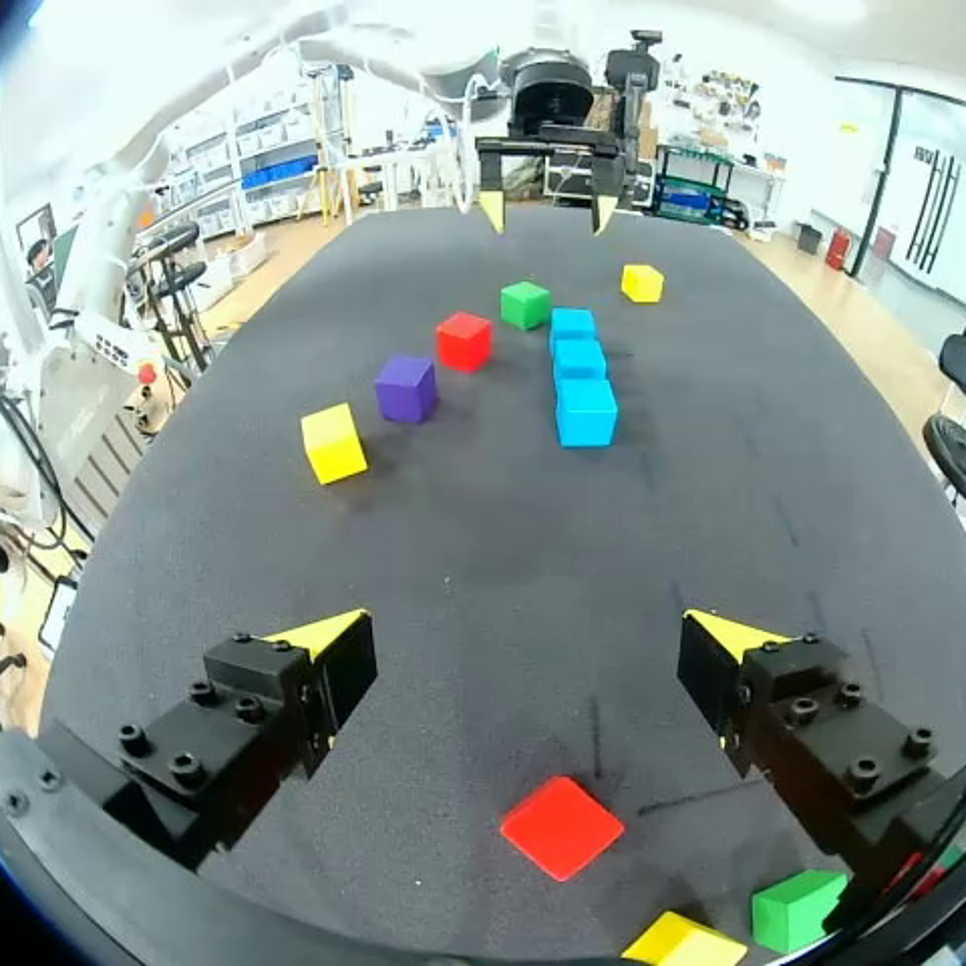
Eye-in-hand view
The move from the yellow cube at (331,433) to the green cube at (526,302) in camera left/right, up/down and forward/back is 102mm right, 116mm up and 117mm forward.
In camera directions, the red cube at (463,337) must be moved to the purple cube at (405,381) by 28mm left, 38mm down and 38mm back.
